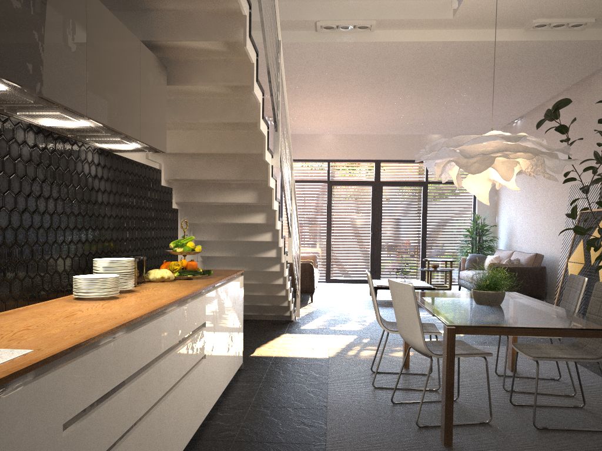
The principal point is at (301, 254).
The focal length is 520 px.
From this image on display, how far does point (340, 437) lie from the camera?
3119 mm

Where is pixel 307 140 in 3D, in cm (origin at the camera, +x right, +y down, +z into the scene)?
(14, -266, 1213)

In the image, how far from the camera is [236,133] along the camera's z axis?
12.7 feet

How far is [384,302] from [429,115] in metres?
3.62

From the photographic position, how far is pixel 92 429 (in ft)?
5.65

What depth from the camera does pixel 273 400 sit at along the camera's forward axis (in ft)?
12.5

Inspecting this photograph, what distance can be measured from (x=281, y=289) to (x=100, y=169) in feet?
11.3

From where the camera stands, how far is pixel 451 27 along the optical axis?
5855 millimetres

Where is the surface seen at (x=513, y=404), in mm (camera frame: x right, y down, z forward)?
(1530, 1087, 3747)

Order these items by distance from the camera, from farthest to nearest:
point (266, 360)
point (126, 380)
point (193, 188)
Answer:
point (266, 360)
point (193, 188)
point (126, 380)

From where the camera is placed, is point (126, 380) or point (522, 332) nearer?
point (126, 380)

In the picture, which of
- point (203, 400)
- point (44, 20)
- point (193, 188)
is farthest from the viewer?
point (193, 188)

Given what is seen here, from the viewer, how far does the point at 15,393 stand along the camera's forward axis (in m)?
1.30

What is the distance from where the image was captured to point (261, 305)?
6597 millimetres

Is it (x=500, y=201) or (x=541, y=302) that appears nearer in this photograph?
(x=541, y=302)

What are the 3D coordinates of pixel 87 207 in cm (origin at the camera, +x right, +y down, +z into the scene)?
(-120, -26, 293)

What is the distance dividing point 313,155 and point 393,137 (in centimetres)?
189

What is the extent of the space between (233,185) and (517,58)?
4.25 metres

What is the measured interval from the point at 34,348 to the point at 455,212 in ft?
38.0

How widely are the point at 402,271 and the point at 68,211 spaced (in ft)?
24.4

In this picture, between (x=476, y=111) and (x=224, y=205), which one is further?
(x=476, y=111)

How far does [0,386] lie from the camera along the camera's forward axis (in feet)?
4.17

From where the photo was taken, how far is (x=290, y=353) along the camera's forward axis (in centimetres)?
526
